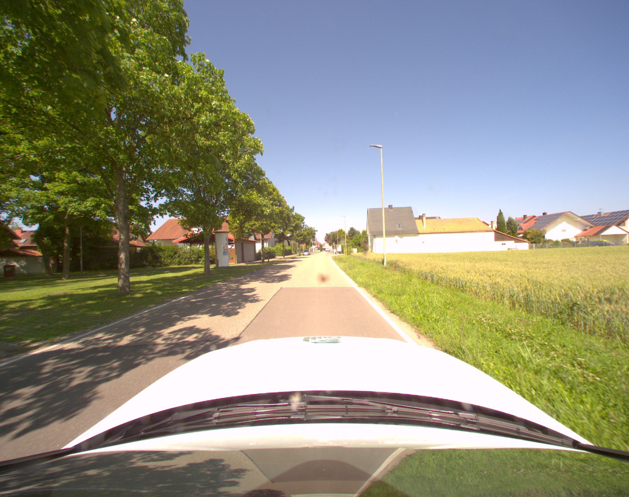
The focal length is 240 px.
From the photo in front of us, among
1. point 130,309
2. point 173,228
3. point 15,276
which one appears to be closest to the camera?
point 130,309

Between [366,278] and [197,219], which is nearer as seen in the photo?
[366,278]

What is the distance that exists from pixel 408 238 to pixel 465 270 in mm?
40482

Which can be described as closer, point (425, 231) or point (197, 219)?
point (197, 219)

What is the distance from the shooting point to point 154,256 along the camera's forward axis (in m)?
26.4

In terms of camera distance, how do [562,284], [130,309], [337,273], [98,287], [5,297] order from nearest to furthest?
[562,284]
[130,309]
[5,297]
[98,287]
[337,273]

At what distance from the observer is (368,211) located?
50775 mm

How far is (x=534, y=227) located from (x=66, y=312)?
78874 millimetres

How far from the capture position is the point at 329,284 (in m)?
10.2

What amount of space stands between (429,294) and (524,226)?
79.7 metres

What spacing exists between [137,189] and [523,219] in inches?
3616

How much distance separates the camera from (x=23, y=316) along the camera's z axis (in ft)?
19.8

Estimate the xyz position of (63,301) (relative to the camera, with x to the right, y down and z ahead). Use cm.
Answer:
(-829, 174, 763)

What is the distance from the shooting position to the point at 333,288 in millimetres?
8912

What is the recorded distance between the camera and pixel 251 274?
1652 cm

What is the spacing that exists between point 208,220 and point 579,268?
16.7 m

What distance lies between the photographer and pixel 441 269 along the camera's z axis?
9.59 meters

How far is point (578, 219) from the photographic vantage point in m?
58.7

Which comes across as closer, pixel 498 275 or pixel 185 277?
pixel 498 275

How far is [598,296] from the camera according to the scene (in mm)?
4188

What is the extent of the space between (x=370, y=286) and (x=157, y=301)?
731 cm

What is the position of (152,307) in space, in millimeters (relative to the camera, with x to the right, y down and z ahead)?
(-4878, 1753, 6905)

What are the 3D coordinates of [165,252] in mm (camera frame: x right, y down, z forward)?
(-17559, 545, 26892)
